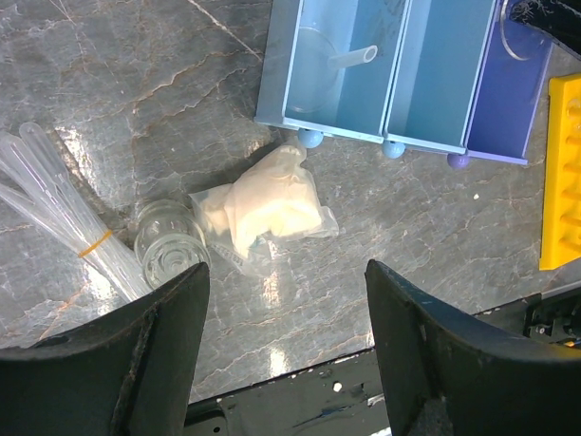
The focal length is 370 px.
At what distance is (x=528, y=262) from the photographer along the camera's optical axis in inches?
18.55

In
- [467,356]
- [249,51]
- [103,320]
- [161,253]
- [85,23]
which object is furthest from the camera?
[249,51]

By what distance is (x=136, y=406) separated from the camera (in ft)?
0.26

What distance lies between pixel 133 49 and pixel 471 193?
1.155 ft

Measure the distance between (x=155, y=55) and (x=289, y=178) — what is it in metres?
0.13

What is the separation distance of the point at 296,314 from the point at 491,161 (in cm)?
26.8

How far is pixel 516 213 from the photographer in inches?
17.35

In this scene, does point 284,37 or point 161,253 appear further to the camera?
point 284,37

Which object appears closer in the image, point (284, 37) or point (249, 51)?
point (284, 37)

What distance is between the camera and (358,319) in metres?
0.39

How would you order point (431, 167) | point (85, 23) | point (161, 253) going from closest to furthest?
point (161, 253), point (85, 23), point (431, 167)

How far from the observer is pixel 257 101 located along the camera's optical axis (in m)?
0.29

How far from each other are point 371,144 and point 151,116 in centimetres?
19.1

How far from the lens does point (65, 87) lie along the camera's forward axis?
0.25 m

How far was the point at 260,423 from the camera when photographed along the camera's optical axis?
369 mm

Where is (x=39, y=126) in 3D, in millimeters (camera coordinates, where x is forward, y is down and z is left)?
(240, -59, 163)

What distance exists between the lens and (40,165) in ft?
0.74

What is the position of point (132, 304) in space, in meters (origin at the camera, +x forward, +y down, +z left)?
(0.098, 0.023, 0.042)

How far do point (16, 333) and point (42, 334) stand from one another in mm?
16

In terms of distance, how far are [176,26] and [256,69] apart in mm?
64

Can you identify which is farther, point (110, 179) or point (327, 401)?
point (327, 401)

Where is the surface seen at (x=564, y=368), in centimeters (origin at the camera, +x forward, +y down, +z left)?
(4.4, 1.8, -3.3)

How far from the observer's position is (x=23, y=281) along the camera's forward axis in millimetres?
264
